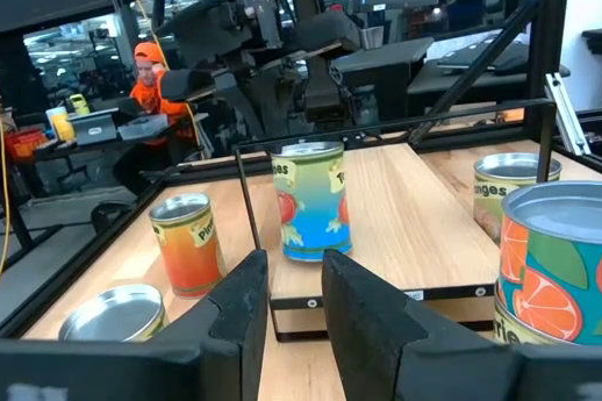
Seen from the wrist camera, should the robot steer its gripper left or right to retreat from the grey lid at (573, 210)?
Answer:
Left.
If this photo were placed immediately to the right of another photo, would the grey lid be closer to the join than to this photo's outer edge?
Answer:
No.
